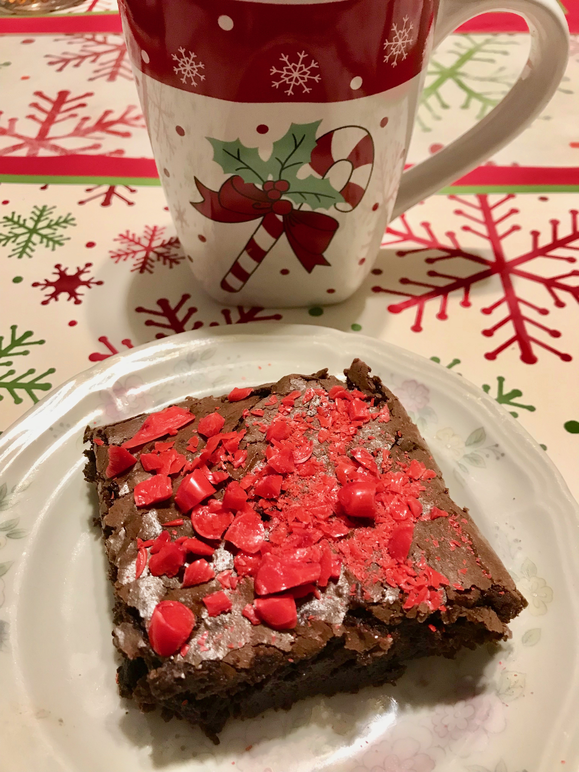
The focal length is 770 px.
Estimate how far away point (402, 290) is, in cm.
21.7
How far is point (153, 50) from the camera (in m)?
0.15
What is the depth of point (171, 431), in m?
0.16
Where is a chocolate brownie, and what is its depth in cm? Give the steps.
Position in the image: (285, 547)
Edge pixels: (103, 538), (499, 560)
Size in the image = √((499 − 103)² + (560 − 538)²) = 397 px
Physical size ≈ 7.3 cm
Depth = focal length × physical size ÷ size in the image = 770 × 7.3 ÷ 397 = 14.2 cm
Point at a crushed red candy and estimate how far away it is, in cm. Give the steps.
Position in the image: (160, 425)
Edge pixels: (121, 446), (188, 411)
Size in the image = √((188 − 121)² + (446 − 411)²) = 76 px
Physical size ≈ 1.6 cm
Depth = focal length × physical size ÷ size in the image = 770 × 1.6 ÷ 76 = 16.2 cm
